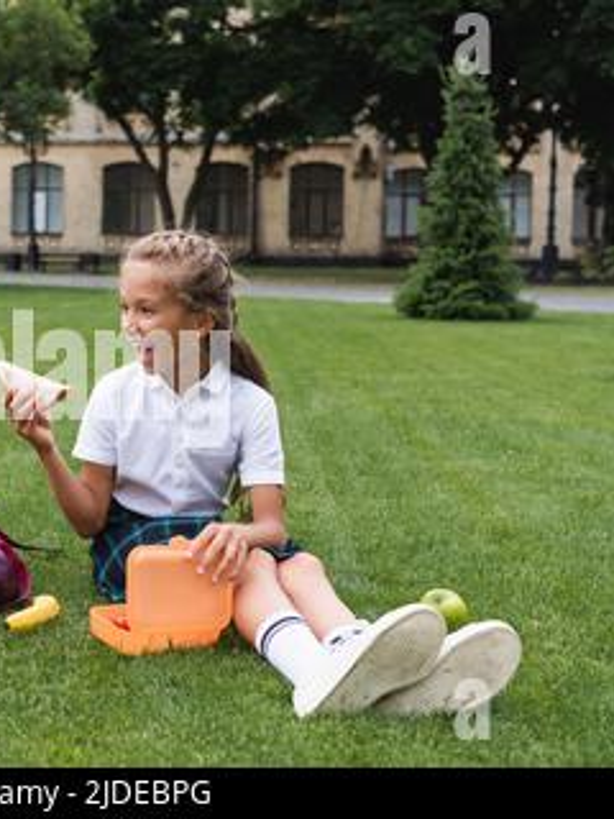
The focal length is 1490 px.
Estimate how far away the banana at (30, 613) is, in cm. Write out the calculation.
Endpoints: (6, 627), (58, 601)
Real size ≈ 16.0 cm
Size in the image = √((58 − 6)² + (627 − 601)²) = 58 px
Depth = focal length × real size ÷ size in the image = 1490 × 16.0 ÷ 58 = 411.0 cm
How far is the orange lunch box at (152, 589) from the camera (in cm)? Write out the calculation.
Endpoints: (89, 609), (234, 608)
Real size ≈ 36.7 cm
Size in the image = √((234 − 89)² + (609 − 608)²) = 145 px
Depth = focal length × real size ÷ size in the image = 1490 × 36.7 ÷ 145 = 377.1 cm
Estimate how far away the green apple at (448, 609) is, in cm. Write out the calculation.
Endpoints: (430, 589), (466, 624)
Real size ≈ 13.0 cm
Size in the image = √((466 − 430)² + (624 − 589)²) = 50 px
Depth = focal length × real size ÷ size in the image = 1490 × 13.0 ÷ 50 = 387.4 cm
